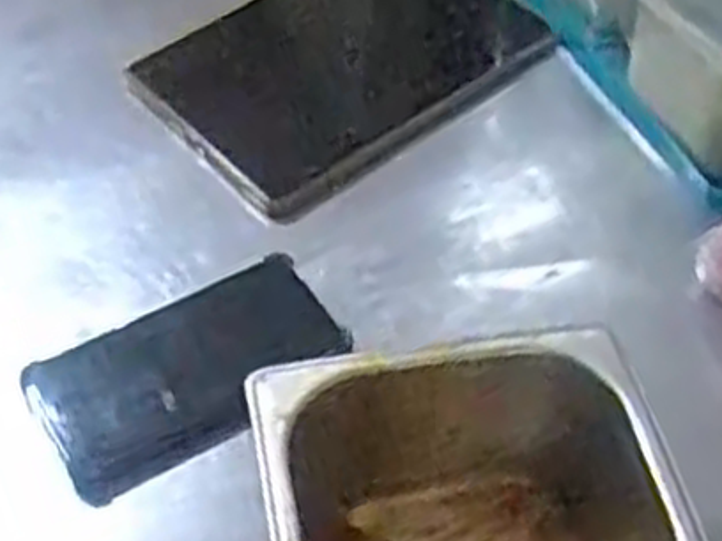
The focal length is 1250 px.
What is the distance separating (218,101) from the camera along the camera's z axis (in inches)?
32.47

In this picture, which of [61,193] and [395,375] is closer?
[395,375]

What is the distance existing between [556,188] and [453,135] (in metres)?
0.07

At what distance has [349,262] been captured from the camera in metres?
0.73

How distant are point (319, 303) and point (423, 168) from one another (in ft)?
0.43

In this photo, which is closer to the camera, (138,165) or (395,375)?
(395,375)

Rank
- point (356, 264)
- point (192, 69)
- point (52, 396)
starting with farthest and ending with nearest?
point (192, 69) > point (356, 264) > point (52, 396)

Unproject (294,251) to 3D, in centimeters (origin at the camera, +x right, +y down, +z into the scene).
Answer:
(-3.9, -1.1, 72.7)

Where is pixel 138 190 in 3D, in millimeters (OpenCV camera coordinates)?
(-136, -49, 761)

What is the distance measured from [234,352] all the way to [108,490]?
0.331ft

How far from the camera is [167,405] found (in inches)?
26.14

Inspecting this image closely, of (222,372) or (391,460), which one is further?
(222,372)

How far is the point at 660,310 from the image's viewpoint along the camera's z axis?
753 millimetres

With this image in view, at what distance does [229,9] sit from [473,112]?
0.19 metres

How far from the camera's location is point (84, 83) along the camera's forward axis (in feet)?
2.68

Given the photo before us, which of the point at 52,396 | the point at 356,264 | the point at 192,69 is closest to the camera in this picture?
the point at 52,396

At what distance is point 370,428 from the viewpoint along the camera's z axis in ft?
1.96

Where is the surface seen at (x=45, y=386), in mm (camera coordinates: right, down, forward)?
(-168, 62, 662)

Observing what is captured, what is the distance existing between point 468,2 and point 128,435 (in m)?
0.40

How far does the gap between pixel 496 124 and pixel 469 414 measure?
0.866ft

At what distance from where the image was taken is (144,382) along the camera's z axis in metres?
0.67

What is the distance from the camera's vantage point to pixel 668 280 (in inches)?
29.93

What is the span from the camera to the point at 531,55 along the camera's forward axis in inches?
33.02
